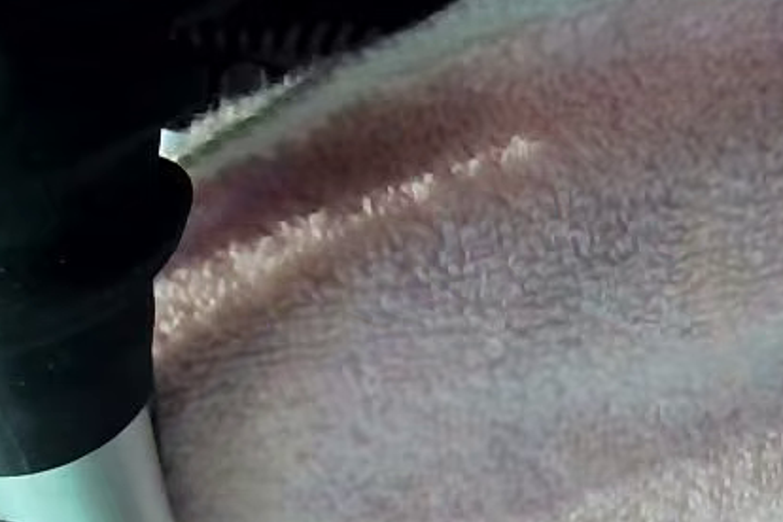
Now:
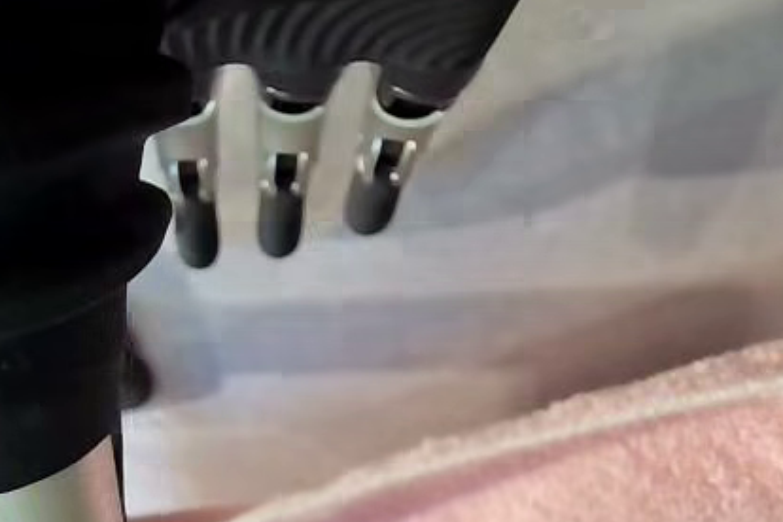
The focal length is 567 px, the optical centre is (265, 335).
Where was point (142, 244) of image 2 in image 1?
on the gripper
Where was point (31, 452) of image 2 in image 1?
on the gripper
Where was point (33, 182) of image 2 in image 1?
on the gripper
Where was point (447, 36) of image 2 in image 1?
on the gripper
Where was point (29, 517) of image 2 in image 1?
on the gripper
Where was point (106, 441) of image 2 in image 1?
on the gripper
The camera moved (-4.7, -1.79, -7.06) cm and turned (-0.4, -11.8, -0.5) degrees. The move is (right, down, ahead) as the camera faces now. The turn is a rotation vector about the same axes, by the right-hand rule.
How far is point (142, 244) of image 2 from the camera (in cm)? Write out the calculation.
In image 1: it moves with the camera, so can't triangulate
Depth by eye ≈ 6.9 cm
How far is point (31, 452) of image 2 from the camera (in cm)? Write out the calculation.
In image 1: it moves with the camera, so can't triangulate
Depth by eye ≈ 7.3 cm
